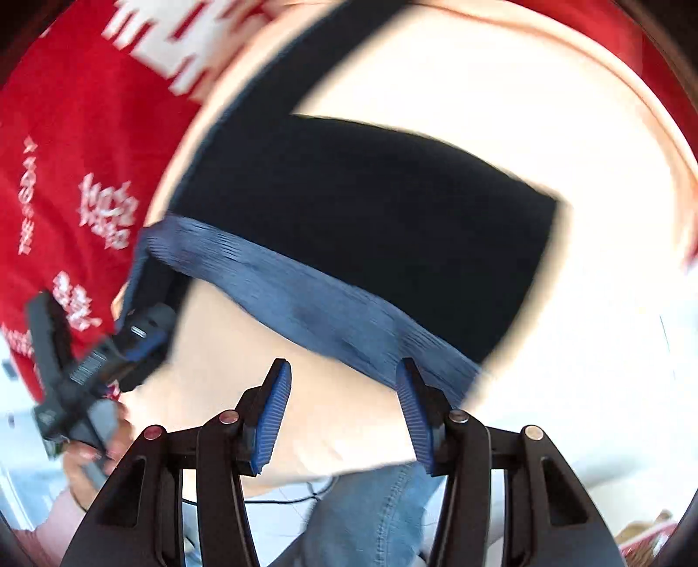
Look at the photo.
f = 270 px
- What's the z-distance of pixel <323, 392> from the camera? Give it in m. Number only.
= 0.197
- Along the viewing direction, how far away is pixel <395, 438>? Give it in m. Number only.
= 0.190
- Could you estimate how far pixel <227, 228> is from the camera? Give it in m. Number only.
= 0.229
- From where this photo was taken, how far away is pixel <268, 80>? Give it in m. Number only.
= 0.211
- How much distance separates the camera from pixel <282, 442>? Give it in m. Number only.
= 0.233
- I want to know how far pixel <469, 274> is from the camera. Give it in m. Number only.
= 0.139
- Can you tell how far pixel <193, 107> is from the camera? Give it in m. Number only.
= 0.287
